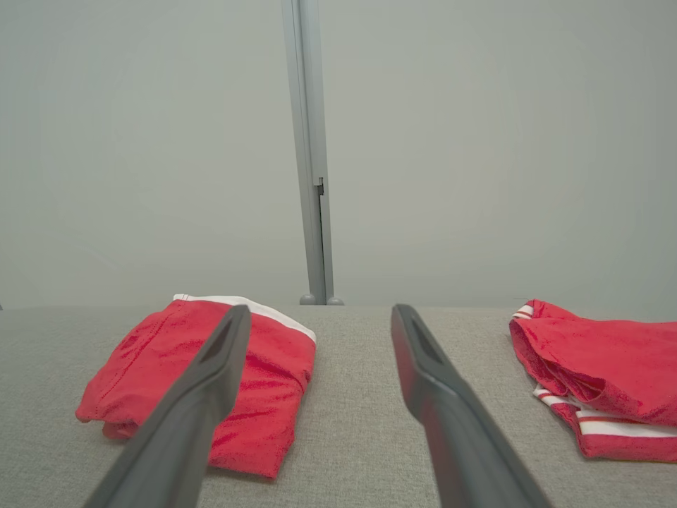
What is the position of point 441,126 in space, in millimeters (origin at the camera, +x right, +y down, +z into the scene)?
(182, -227, 656)

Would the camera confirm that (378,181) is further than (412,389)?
Yes

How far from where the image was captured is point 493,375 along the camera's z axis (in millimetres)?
312

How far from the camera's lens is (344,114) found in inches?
26.42

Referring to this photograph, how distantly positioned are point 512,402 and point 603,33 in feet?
2.036

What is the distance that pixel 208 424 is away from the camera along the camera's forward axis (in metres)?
0.065

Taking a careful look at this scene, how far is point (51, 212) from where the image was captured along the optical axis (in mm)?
816

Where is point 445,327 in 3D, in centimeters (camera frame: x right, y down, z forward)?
(12.3, 8.5, 40.6)

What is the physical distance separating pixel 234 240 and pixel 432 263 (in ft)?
1.450

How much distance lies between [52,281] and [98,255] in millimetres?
191

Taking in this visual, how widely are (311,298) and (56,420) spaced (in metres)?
0.583

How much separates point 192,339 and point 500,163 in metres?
0.607

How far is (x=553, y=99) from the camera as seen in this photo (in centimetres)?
62.0

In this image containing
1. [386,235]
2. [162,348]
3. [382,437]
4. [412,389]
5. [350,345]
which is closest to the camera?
[412,389]

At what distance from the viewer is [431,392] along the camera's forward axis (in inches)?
3.08

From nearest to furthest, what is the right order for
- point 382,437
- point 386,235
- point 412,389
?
point 412,389 < point 382,437 < point 386,235

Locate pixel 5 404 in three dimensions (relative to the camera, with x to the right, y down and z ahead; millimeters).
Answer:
(-310, 139, 283)

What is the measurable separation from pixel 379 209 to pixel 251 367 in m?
0.503

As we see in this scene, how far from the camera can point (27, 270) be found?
882 mm

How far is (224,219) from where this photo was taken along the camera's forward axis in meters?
0.778

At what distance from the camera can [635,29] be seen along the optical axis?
573 mm

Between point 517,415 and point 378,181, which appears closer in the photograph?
point 517,415

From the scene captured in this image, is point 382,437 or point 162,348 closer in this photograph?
point 382,437
